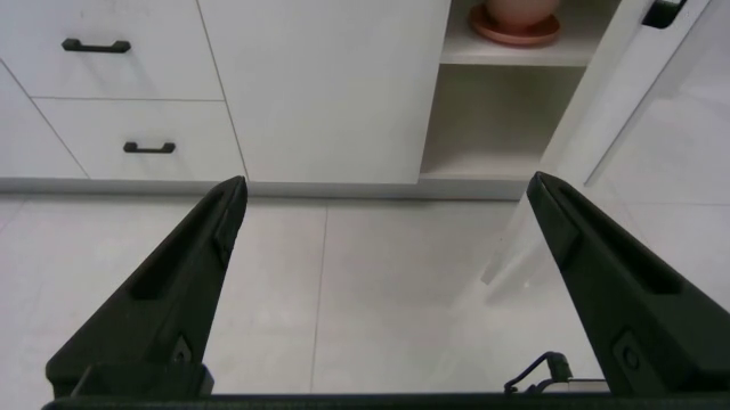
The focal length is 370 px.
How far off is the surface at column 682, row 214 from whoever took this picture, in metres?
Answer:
0.960 m
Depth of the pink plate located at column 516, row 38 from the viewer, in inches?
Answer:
26.1 in
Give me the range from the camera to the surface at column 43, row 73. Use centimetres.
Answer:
66.2 cm
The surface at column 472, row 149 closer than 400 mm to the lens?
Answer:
No
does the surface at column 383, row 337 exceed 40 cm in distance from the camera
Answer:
Yes
